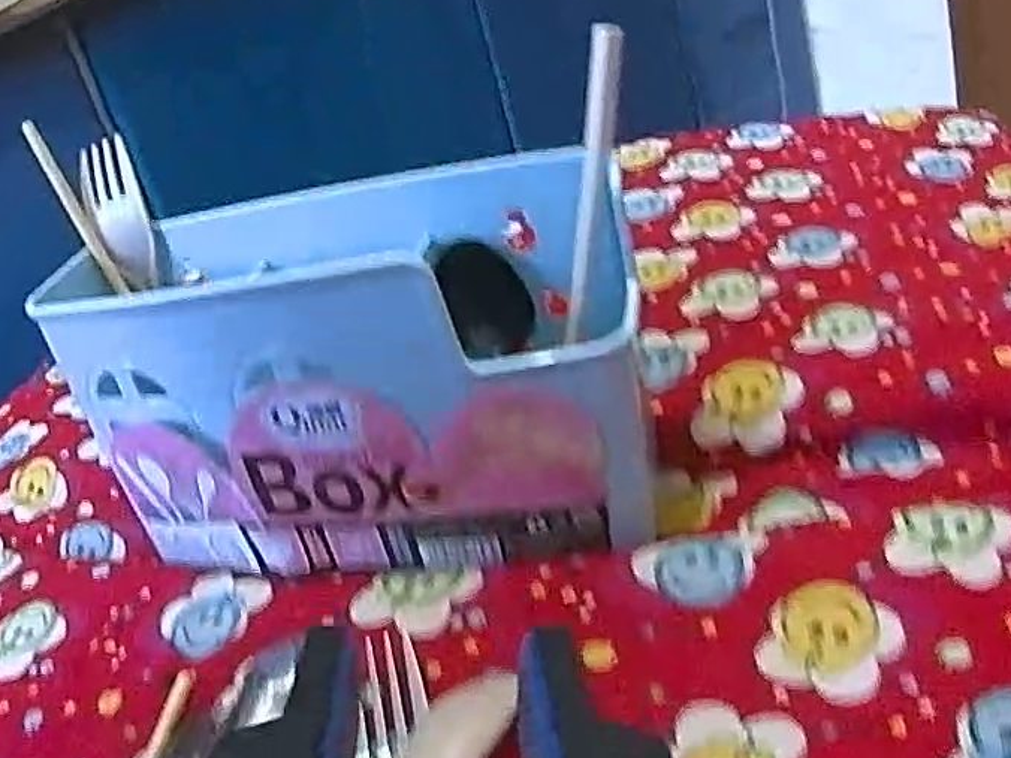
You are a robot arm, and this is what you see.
- Turn this picture through a half turn: is the blue utensil box at x=283, y=411 then on the left or right of it?
= right
- Right or left: which direction should I push the blue utensil box at x=283, y=411 to close its gap with the photo's centre line?
= right
